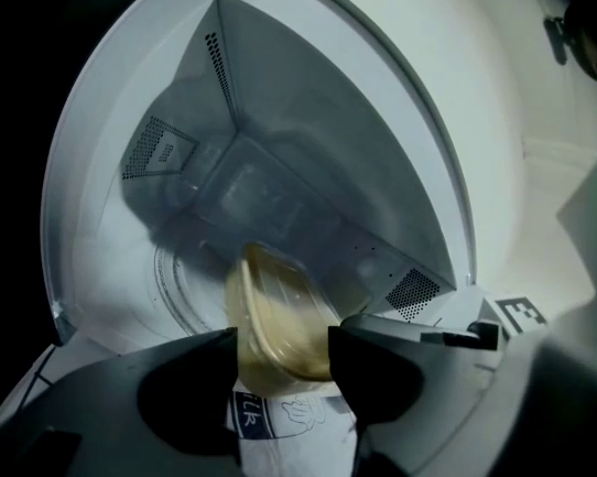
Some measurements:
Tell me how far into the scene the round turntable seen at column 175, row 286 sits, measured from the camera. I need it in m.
about 0.121 metres
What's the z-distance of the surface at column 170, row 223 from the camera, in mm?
about 182 millimetres
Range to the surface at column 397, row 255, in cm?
about 23.0 centimetres
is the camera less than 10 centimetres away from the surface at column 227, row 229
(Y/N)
N
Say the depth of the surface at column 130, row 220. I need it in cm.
about 10.9 centimetres
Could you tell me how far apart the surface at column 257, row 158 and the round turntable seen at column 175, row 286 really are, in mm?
about 256 millimetres
